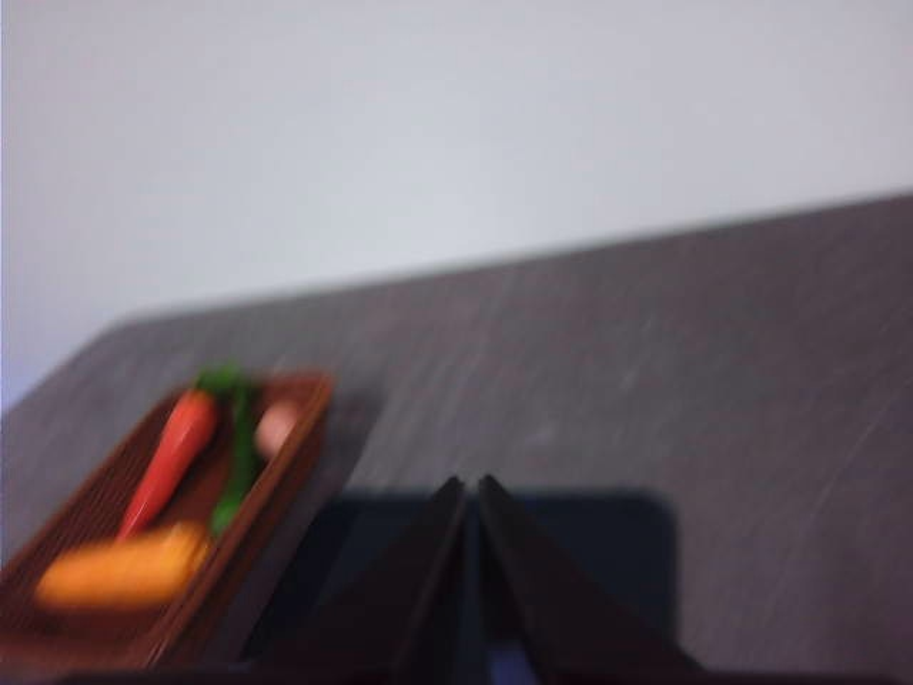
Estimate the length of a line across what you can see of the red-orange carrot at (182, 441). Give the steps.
True size ≈ 12.7 cm
Endpoints: (139, 529), (206, 394)
Size in pixels = sqrt((206 - 139)^2 + (529 - 394)^2) = 151 px
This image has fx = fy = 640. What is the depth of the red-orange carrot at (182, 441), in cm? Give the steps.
Distance = focal length * true size / size in pixels = 640 * 12.7 / 151 = 53.8 cm
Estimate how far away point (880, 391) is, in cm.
45.5
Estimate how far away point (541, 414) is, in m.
0.540
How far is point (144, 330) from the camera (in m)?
0.984
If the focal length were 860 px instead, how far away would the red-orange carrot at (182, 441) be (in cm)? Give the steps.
Distance = focal length * true size / size in pixels = 860 * 12.7 / 151 = 72.3 cm
